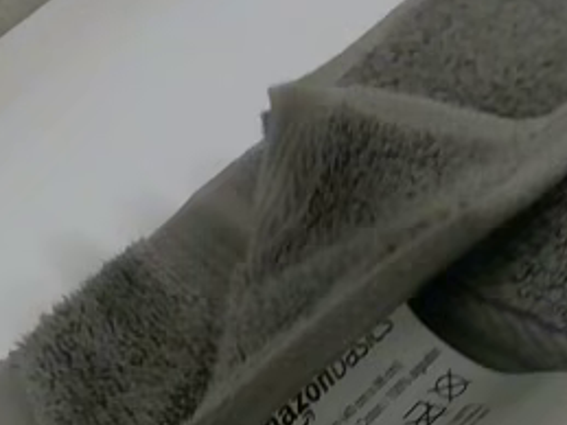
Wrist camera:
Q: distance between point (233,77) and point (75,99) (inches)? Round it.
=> 4 inches
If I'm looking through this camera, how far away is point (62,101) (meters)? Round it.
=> 0.49 meters
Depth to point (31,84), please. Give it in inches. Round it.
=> 21 inches
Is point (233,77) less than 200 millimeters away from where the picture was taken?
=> No
